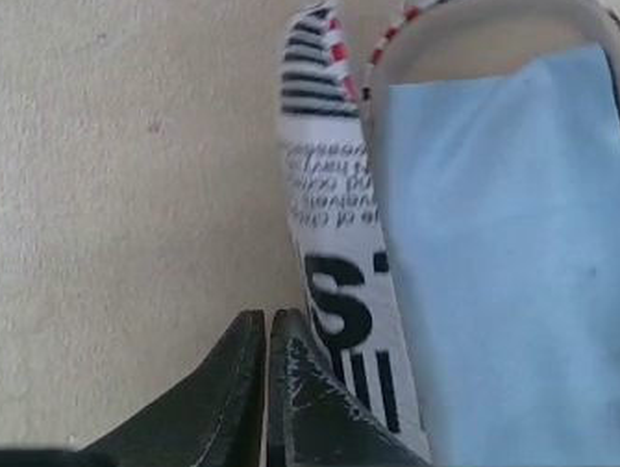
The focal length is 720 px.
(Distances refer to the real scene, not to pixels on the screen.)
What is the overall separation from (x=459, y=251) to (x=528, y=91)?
1.58 inches

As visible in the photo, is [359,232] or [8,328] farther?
[8,328]

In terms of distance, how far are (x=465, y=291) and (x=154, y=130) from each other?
0.08 meters

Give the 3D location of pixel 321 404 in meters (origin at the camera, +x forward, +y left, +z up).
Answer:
(0.093, -0.001, -0.022)

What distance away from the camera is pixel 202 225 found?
16.7 cm

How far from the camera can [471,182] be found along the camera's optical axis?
0.545ft

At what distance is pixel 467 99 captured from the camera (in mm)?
164

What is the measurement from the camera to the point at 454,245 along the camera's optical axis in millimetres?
167

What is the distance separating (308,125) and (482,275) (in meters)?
0.08

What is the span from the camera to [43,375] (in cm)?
16.0

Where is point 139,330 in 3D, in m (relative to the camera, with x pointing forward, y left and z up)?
(0.165, 0.039, -0.022)

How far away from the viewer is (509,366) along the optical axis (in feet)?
0.57

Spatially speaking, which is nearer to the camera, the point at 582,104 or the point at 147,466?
the point at 147,466

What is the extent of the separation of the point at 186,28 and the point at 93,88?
0.03m

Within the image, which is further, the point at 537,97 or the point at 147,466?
the point at 537,97

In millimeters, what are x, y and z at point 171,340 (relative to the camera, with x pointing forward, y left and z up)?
(168, 32, -24)

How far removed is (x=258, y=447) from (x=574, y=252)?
0.10 m

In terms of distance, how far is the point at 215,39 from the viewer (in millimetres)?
164

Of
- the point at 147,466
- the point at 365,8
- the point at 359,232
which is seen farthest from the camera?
the point at 365,8

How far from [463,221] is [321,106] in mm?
70

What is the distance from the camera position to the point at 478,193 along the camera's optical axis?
0.547 feet

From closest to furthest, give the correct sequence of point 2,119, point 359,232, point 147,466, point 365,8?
point 147,466, point 359,232, point 2,119, point 365,8

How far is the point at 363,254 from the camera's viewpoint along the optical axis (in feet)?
0.36
